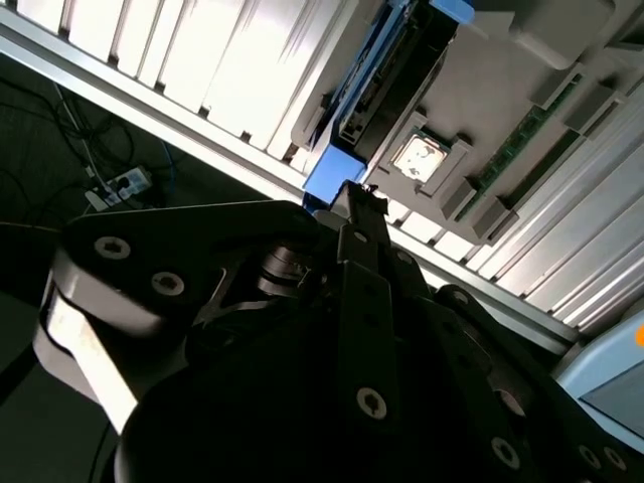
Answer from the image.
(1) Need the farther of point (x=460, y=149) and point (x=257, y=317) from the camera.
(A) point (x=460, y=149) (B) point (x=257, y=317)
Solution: (A)
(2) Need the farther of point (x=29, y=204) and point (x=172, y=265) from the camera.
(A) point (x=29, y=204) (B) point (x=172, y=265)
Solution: (A)
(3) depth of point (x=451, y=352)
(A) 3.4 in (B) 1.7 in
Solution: (A)
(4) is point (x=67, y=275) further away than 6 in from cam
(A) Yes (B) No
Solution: (B)
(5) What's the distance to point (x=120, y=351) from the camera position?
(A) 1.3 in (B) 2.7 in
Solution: (B)
